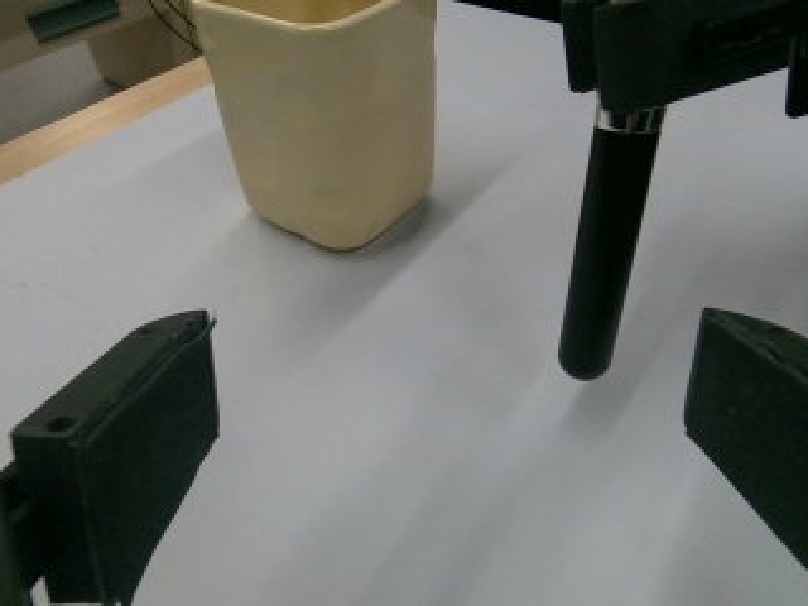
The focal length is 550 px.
[INFO] the brush handle vs the cup nearer: The brush handle.
